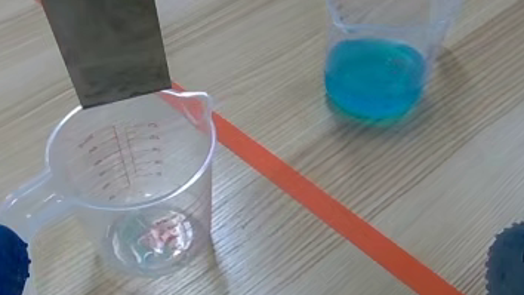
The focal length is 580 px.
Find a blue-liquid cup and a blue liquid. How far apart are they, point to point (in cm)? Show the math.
Blue-liquid cup: pixel (393, 9), depth ≈ 44.9 cm
Blue liquid: pixel (373, 76), depth ≈ 40.8 cm
Gap in the image plane ≈ 6.8 cm
Depth gap = 44.9 − 40.8 = 4.1 cm
Distance = √(gap in the image plane² + depth gap²) = √(6.8² + 4.1²) = 7.9 cm
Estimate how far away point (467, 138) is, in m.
0.428
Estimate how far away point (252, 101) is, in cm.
46.6
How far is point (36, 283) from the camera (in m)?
0.368
